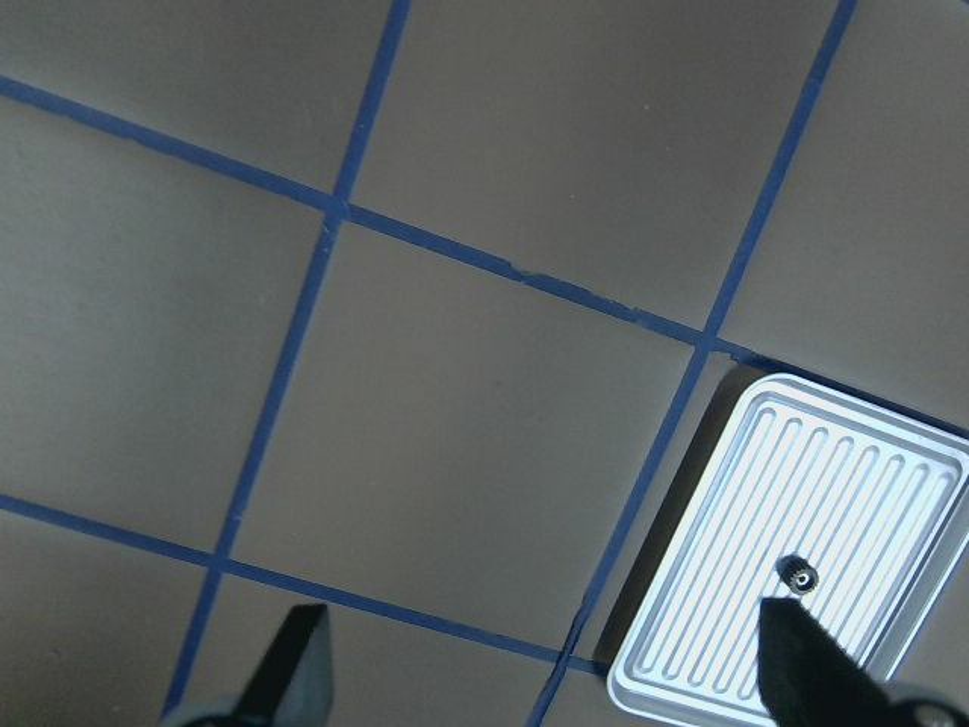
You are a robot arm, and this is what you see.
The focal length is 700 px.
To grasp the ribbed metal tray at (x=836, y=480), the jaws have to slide right.
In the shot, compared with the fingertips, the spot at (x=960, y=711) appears lower.
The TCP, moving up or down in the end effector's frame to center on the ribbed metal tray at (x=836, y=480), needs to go 5.4 cm down.
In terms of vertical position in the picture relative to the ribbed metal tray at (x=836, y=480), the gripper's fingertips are further down.
